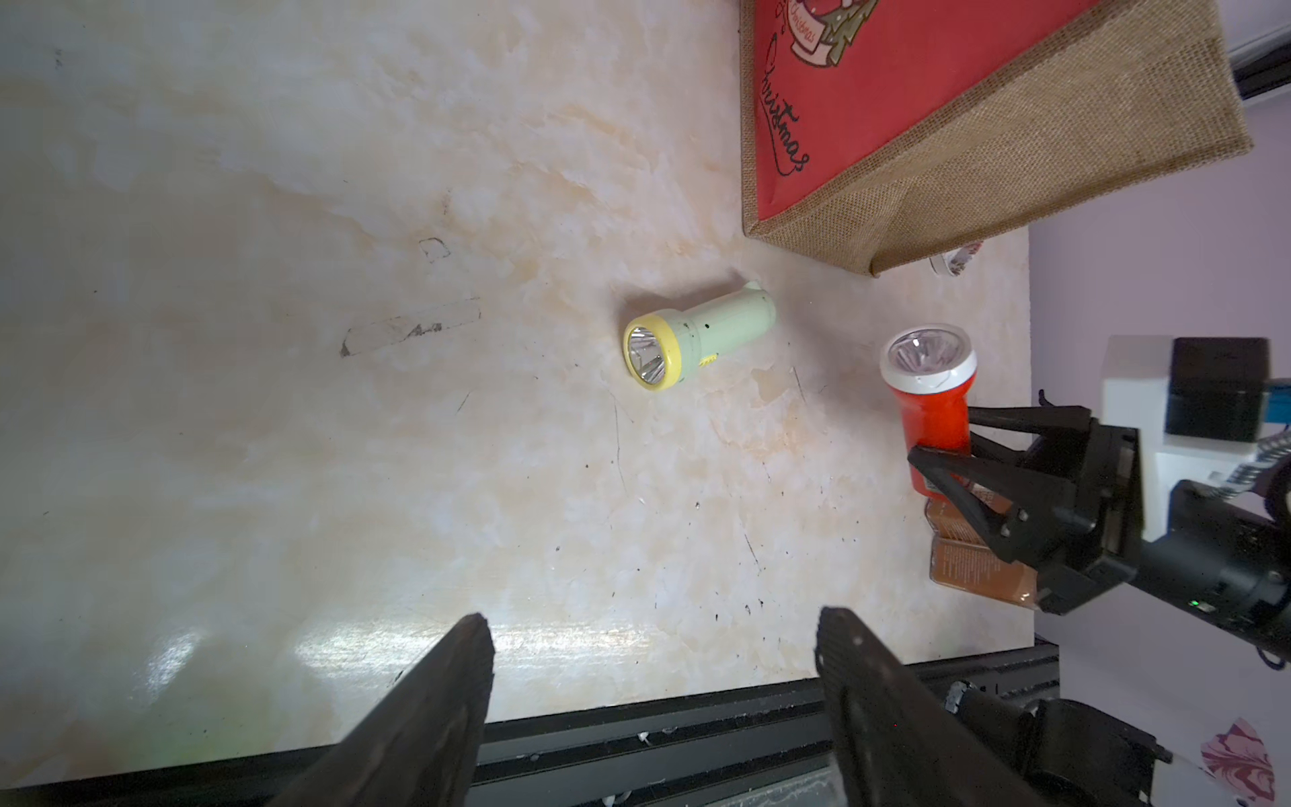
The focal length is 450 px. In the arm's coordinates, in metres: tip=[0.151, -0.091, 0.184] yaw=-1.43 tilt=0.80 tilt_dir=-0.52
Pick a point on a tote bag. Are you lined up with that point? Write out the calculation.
Tote bag: at (1014, 132)
Going straight down, the gripper lands at: (479, 527)
Offset right in the image ≈ 0.288 m
Offset up in the image ≈ 0.227 m
Image right, in the arm's axes = (cos(yaw), sin(yaw)) = (cos(-1.43), sin(-1.43)) = (0.140, -0.990)
Image up, in the arm's axes = (-sin(yaw), cos(yaw)) = (0.990, 0.140)
Move = offset right × image right + offset up × image up = 0.288 × (0.140, -0.990) + 0.227 × (0.990, 0.140) = (0.265, -0.253) m
New position = tip + move = (0.151, -0.091) + (0.265, -0.253) = (0.416, -0.344) m
Length of the move = √(0.265² + (-0.253)²) = 0.366 m
Lined up (within 0.02 m)? 0.366 ≥ 0.02, so no
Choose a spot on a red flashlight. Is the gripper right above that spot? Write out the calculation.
Red flashlight: at (932, 402)
Going straight down, the gripper lands at: (479, 527)
Offset right in the image ≈ 0.220 m
Offset up in the image ≈ 0.063 m
Image right, in the arm's axes = (cos(yaw), sin(yaw)) = (cos(-1.43), sin(-1.43)) = (0.140, -0.990)
Image up, in the arm's axes = (-sin(yaw), cos(yaw)) = (0.990, 0.140)
Move = offset right × image right + offset up × image up = 0.220 × (0.140, -0.990) + 0.063 × (0.990, 0.140) = (0.093, -0.209) m
New position = tip + move = (0.151, -0.091) + (0.093, -0.209) = (0.244, -0.300) m
Length of the move = √(0.093² + (-0.209)²) = 0.229 m
Lined up (within 0.02 m)? 0.229 ≥ 0.02, so no
